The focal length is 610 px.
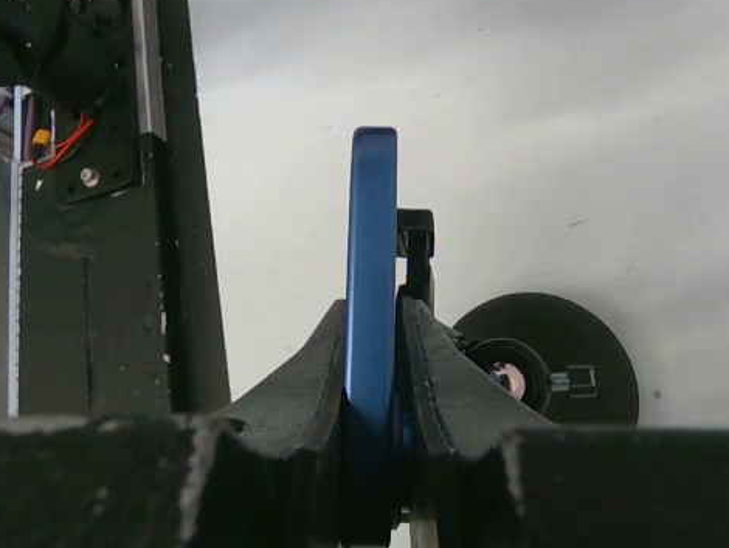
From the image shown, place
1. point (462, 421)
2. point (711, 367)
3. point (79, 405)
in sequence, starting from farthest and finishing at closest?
point (79, 405) → point (711, 367) → point (462, 421)

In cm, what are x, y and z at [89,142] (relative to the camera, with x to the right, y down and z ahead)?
(-21.1, -10.2, 46.6)

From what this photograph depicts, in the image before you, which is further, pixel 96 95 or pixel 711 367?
pixel 96 95

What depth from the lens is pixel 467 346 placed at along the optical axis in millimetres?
344

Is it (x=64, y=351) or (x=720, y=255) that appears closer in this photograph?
(x=720, y=255)

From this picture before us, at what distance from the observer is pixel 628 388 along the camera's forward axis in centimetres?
31.6

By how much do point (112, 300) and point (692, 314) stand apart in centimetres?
37.1

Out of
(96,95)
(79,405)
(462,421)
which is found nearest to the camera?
(462,421)

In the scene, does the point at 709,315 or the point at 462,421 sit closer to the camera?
the point at 462,421

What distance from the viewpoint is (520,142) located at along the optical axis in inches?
14.85

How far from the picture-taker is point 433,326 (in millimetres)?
121

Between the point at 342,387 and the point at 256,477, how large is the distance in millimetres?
49

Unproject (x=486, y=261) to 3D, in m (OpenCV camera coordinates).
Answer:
(0.074, -0.008, 0.365)

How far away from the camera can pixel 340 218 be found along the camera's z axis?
0.40m

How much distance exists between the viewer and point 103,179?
0.45 meters

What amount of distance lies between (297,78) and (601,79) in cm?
21.1

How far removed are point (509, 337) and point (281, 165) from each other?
198mm

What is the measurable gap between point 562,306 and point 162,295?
0.862ft

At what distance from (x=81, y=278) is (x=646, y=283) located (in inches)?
14.92

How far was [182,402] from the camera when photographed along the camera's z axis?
40.3cm

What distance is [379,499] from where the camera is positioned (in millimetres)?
93

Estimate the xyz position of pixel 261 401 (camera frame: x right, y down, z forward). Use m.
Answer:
(-0.014, 0.018, 0.087)

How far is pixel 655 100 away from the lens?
1.178 ft
